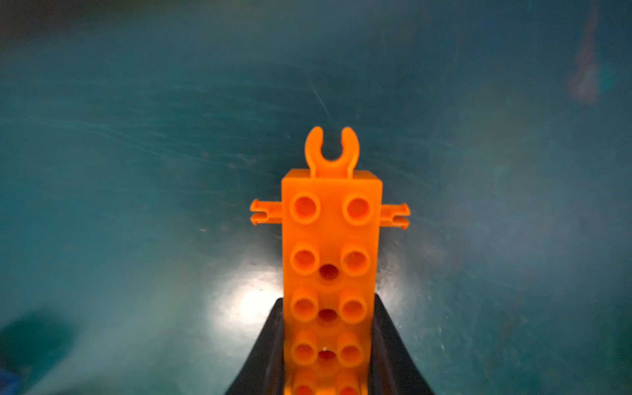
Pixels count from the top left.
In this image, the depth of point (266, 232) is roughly 10.7 cm.
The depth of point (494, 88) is 9.7 cm.
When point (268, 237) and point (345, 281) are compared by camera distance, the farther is point (268, 237).
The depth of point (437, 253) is 10.8 cm.
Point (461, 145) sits 10.1 cm from the camera.
